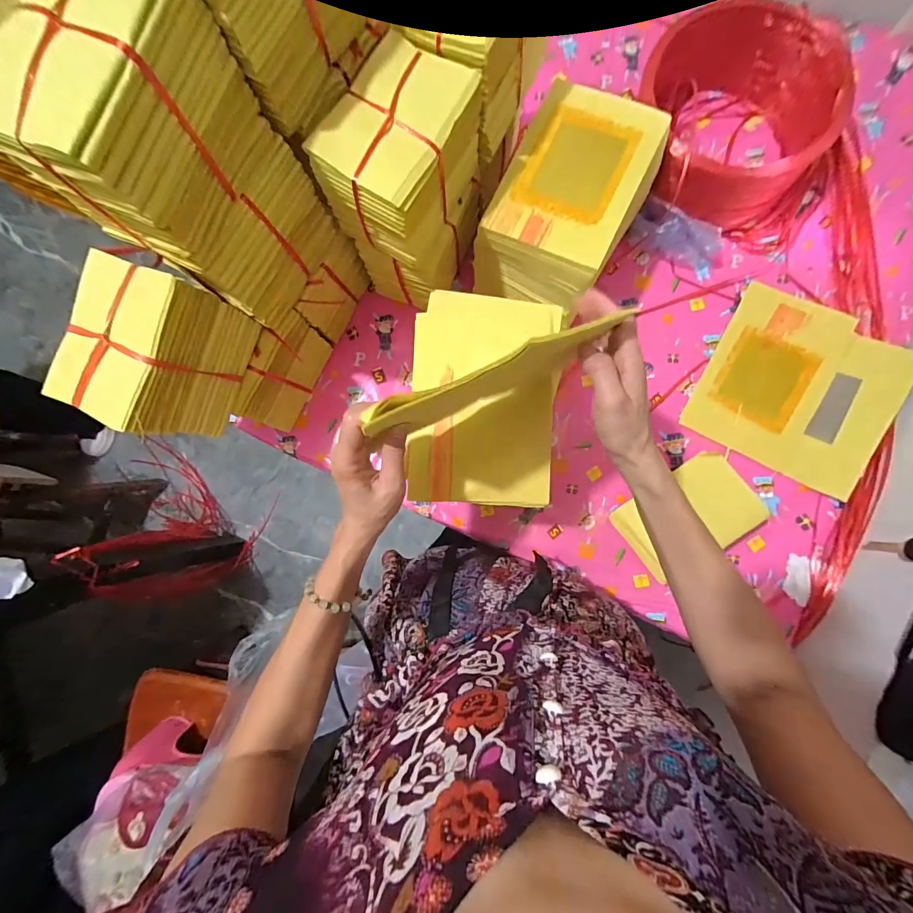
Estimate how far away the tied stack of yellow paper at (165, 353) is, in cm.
47.7
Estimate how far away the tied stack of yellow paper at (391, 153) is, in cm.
53.4
